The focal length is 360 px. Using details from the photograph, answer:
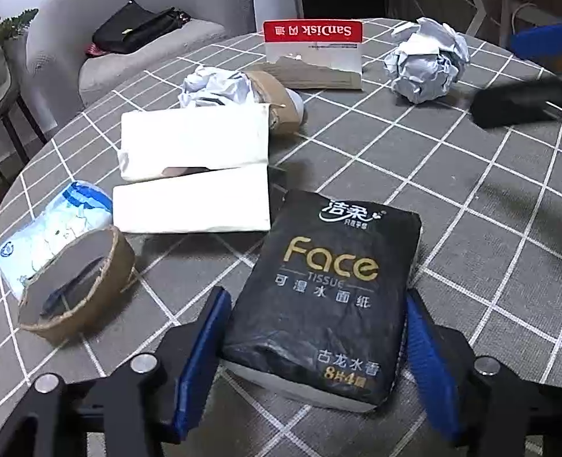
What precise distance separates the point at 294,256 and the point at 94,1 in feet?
4.825

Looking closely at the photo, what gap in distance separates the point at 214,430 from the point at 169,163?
0.108m

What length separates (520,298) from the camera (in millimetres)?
114

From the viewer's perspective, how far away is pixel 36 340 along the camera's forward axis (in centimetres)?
14.0

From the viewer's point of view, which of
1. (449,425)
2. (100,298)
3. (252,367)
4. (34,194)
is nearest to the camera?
(449,425)

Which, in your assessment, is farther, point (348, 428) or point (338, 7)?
point (338, 7)

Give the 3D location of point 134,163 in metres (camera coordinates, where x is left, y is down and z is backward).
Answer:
(0.069, -0.029, -0.153)

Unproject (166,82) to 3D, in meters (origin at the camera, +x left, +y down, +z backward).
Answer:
(0.113, -0.138, -0.308)

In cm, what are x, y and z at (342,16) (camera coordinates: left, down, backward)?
(-26.1, -95.5, -138.2)

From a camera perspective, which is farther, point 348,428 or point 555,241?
point 555,241

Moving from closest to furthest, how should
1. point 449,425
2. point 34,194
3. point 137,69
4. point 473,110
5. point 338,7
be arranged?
1. point 449,425
2. point 473,110
3. point 34,194
4. point 137,69
5. point 338,7

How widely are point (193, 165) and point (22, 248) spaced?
11.1 cm

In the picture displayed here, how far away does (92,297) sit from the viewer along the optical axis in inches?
5.36

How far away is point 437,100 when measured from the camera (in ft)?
0.694

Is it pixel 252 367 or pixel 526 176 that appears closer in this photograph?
pixel 252 367

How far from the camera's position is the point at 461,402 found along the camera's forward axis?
0.063m

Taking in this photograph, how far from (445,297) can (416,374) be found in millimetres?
43

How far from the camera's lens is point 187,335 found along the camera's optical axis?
9.1cm

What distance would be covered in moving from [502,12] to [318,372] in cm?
121.6

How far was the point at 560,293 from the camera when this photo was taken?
0.109 metres

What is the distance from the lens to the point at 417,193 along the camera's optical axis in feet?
0.526

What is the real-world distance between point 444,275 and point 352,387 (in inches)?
2.56

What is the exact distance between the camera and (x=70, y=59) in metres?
0.857
